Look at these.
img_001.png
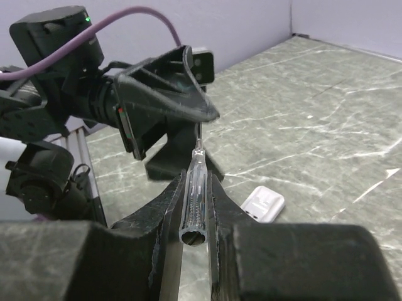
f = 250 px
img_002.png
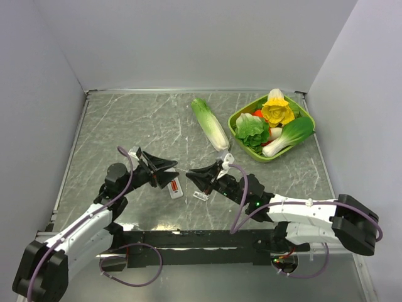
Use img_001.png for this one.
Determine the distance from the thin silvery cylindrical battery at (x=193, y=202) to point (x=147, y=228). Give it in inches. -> 2.1 inches
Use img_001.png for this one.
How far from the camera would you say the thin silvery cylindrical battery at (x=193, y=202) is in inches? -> 4.8 inches
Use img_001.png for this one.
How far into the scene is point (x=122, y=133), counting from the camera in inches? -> 8.9 inches
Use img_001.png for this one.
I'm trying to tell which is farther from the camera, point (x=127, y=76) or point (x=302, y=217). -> point (x=302, y=217)
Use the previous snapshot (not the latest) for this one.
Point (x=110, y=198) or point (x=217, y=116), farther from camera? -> point (x=110, y=198)
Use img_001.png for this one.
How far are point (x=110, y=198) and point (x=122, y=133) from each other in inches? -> 10.9 inches
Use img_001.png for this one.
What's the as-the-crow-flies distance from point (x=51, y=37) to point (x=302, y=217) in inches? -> 14.2 inches
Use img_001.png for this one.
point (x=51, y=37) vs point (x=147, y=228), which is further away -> point (x=51, y=37)
